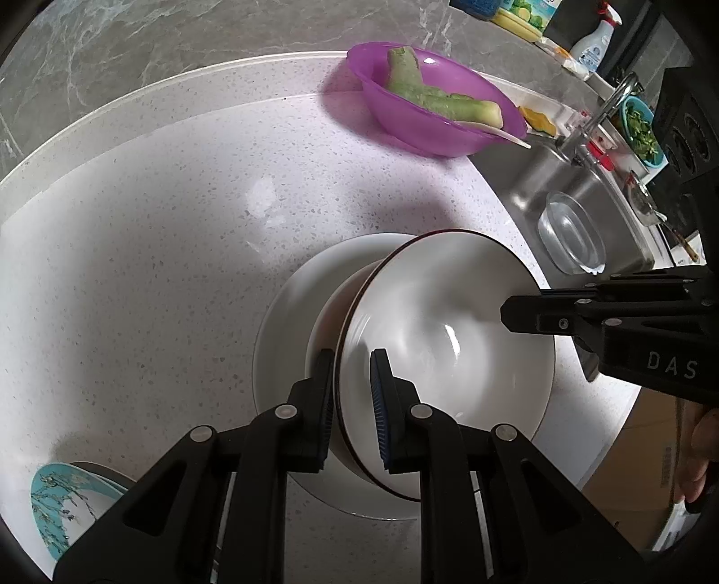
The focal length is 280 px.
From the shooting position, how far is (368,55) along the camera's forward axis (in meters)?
0.225

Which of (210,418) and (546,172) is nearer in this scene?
(210,418)

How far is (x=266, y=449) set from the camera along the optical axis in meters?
0.060

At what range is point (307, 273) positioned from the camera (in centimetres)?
14.5

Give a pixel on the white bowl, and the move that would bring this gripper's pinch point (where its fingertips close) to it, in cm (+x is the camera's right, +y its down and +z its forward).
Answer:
(445, 341), offset (5.3, -0.6, 1.6)

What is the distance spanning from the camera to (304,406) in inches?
3.25

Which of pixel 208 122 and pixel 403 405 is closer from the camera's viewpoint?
pixel 403 405

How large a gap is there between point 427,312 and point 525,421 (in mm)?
89

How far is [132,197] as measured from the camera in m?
0.191

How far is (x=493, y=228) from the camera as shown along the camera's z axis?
0.258m

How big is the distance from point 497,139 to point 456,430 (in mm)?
238

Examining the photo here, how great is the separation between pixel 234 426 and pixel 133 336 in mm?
99

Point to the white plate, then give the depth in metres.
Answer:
(287, 324), 0.130 metres

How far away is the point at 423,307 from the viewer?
0.462 ft

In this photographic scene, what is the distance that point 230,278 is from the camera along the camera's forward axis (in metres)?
0.185

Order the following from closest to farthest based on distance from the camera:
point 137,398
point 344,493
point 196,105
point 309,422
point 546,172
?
point 309,422
point 344,493
point 137,398
point 196,105
point 546,172

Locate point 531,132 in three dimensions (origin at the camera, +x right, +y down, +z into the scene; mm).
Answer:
(372, -325, 413)

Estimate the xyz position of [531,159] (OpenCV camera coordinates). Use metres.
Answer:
(0.415, -0.301, 0.486)

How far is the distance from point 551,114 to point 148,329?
0.874 meters
